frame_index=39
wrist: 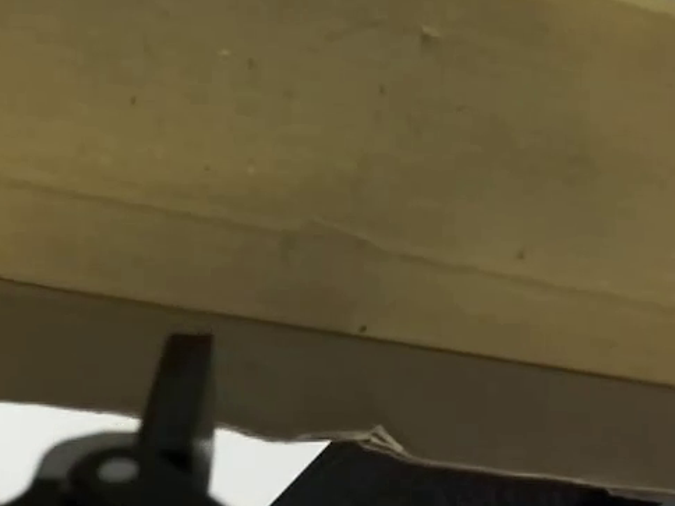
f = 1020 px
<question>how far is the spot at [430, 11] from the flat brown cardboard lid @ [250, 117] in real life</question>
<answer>64 mm</answer>
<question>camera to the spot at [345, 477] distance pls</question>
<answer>1666 mm</answer>
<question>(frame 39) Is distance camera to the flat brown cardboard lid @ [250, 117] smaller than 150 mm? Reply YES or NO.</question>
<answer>NO</answer>
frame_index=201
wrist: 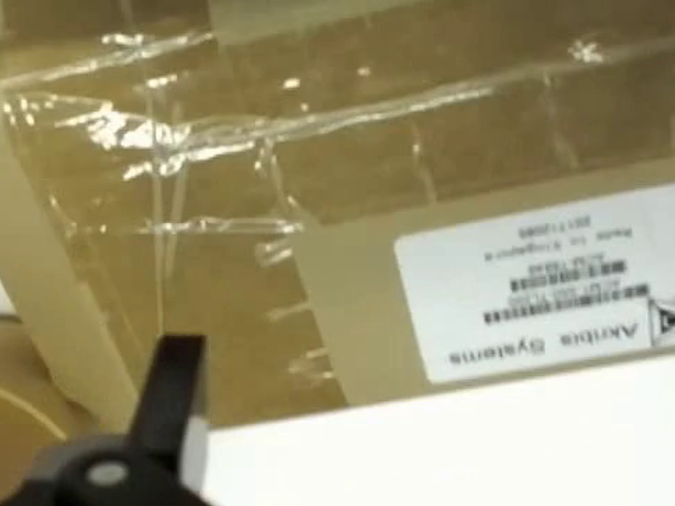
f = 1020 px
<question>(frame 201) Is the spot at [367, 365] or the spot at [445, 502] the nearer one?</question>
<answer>The spot at [367, 365]</answer>
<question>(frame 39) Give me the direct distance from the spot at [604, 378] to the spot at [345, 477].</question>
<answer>1386 mm</answer>
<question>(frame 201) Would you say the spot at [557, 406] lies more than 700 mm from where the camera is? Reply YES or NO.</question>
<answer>NO</answer>
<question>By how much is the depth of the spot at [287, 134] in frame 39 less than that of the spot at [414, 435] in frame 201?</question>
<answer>71 mm</answer>
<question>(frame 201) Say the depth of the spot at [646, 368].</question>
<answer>333 mm</answer>
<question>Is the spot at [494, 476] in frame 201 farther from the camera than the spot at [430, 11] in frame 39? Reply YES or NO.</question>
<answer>YES</answer>
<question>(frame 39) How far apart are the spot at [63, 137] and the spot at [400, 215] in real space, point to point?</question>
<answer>97 mm</answer>
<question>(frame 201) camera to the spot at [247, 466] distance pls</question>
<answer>359 mm</answer>
